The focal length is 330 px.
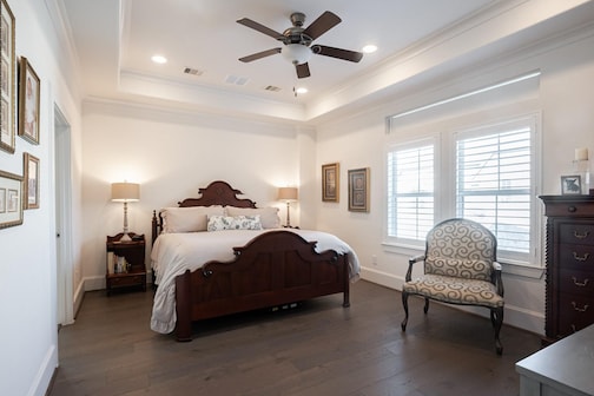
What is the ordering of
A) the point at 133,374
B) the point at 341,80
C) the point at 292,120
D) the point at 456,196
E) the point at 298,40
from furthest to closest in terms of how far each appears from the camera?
the point at 292,120, the point at 341,80, the point at 456,196, the point at 298,40, the point at 133,374

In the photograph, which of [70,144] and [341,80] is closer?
[70,144]

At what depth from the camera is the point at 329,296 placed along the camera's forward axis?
4.30 m

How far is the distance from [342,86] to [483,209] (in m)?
2.53

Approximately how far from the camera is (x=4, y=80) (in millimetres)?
1370

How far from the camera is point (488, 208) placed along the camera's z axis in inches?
140

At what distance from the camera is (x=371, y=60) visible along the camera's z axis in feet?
13.0

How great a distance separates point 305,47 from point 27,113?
7.20 ft

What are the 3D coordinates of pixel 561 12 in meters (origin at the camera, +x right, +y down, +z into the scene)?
(2.04, -1.44, 2.50)

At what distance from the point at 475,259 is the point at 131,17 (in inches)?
160

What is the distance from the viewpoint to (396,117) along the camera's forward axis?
15.1 feet

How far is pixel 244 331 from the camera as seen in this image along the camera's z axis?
317cm

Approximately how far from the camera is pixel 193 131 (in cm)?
518

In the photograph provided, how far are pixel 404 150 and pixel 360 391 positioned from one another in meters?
3.16

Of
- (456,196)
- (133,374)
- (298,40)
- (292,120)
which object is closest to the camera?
(133,374)

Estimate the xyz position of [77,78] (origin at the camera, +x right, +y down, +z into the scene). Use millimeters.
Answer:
(-2495, -1361, 3609)

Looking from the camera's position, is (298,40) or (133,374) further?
(298,40)

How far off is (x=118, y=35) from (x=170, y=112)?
2179mm

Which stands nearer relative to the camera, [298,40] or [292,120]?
[298,40]

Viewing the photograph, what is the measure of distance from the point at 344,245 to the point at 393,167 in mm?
1440

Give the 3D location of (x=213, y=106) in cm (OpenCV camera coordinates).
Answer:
(-127, -140, 489)

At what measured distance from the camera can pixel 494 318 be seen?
290 cm

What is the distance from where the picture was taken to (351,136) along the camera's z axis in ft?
17.6
